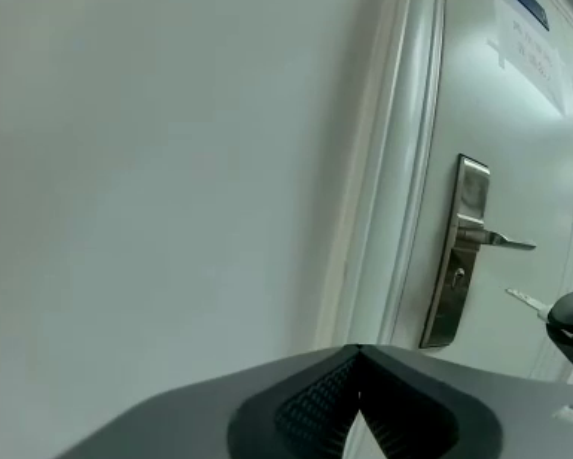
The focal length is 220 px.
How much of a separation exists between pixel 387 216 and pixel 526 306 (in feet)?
1.461

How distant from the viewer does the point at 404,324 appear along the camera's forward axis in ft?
0.957

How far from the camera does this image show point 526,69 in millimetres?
254

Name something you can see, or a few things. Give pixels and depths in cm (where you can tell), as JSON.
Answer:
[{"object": "key", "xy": [526, 298]}, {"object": "plate", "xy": [456, 254], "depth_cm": 27.3}, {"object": "paper notice", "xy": [530, 54]}]

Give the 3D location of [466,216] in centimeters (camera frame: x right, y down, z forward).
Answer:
(27.1, -2.2, 26.9)

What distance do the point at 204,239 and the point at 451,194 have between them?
34.7 centimetres

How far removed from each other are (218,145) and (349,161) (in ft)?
0.502

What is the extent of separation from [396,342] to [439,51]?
1.588 feet

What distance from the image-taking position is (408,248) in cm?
27.9

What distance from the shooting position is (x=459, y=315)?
284mm

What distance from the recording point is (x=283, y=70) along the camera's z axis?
251 millimetres

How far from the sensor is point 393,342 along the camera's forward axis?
0.294m

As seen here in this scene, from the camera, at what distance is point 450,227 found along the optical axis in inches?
10.89

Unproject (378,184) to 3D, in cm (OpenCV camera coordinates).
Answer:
(10.8, -5.6, 25.0)

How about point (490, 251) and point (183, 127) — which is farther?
point (490, 251)

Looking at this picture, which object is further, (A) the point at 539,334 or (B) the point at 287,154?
(A) the point at 539,334

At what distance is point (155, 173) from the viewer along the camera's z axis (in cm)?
25.6
